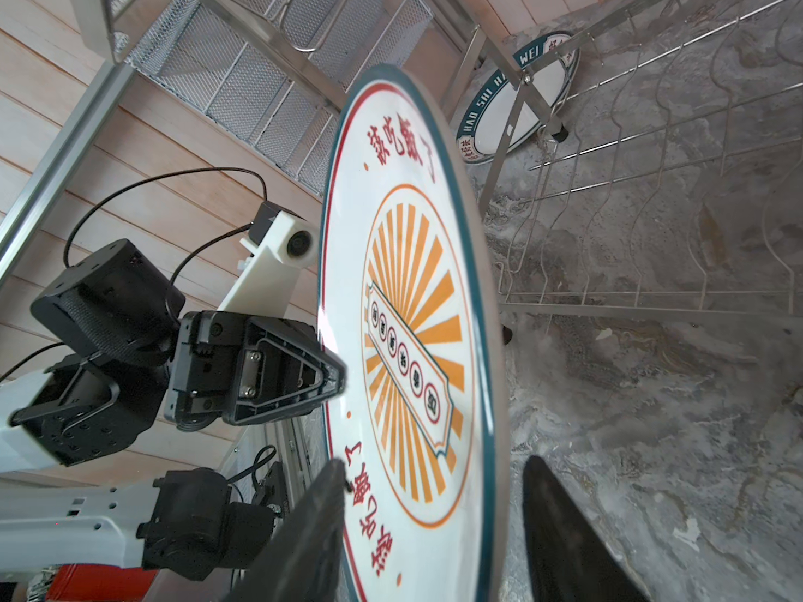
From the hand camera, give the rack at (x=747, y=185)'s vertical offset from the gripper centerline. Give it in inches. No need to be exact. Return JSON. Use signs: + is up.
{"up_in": 1}

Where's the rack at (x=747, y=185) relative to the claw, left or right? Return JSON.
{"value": "right"}

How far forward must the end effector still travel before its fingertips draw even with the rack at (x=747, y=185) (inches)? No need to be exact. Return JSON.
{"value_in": 7}

